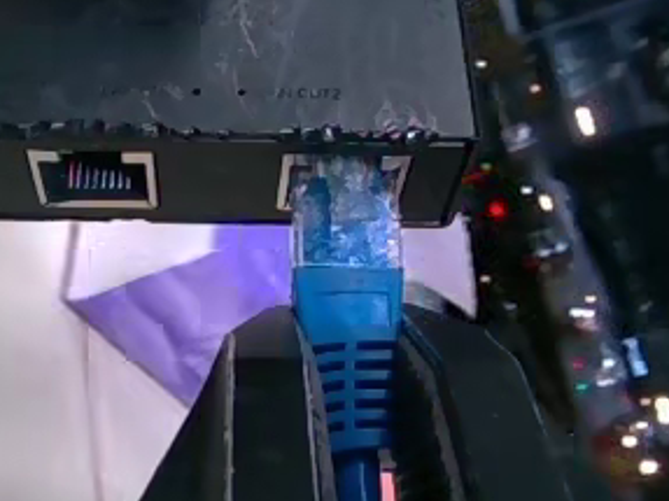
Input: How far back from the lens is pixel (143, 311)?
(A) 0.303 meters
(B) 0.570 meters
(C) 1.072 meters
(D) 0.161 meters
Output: A
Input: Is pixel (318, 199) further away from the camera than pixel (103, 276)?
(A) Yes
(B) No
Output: B
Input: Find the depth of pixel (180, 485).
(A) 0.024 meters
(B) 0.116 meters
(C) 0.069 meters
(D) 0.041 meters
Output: C
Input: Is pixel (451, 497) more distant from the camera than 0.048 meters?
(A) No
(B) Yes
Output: B
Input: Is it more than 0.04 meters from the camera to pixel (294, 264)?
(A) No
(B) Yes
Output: B
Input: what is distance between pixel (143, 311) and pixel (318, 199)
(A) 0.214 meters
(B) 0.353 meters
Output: A
